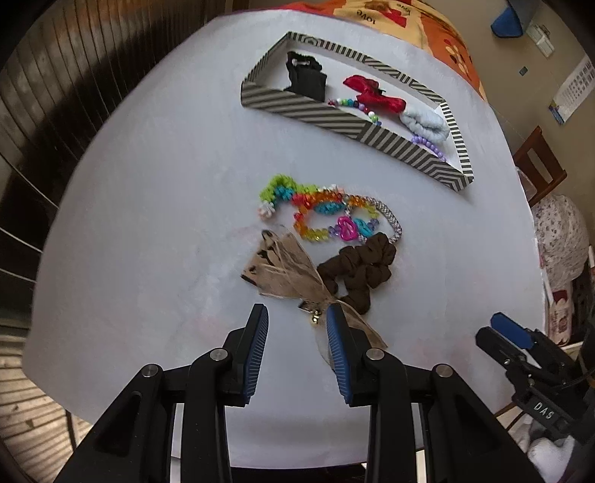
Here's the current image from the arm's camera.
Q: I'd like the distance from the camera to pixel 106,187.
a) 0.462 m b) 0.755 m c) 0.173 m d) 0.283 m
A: c
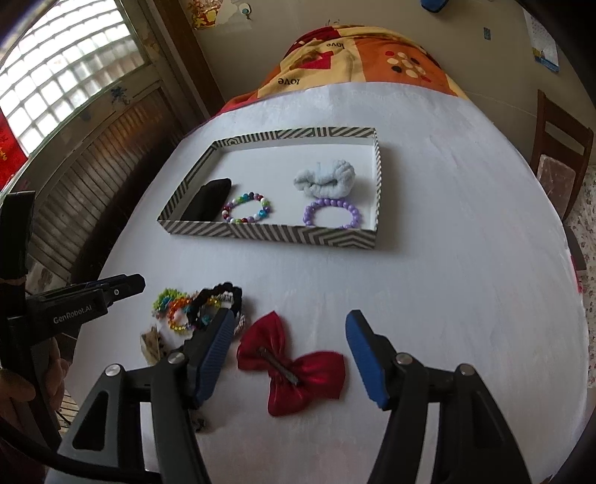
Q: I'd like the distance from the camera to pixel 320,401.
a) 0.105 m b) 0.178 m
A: b
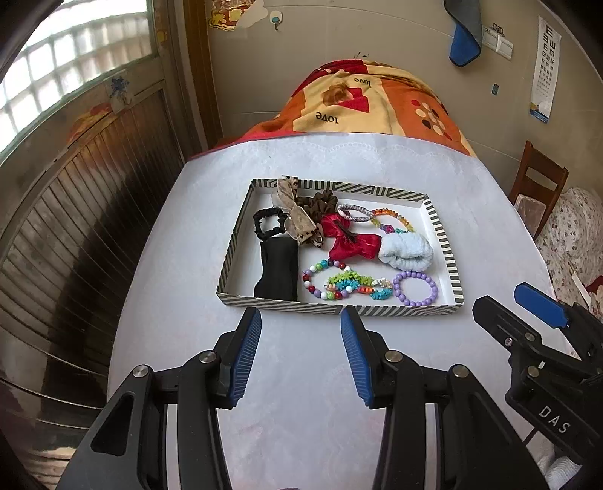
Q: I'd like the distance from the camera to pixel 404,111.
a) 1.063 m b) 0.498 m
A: b
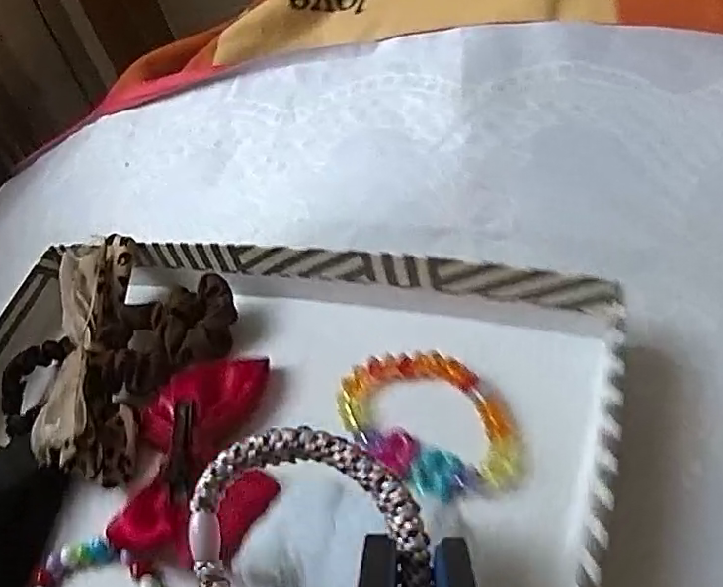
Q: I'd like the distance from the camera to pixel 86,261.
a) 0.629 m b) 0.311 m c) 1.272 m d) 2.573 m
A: b
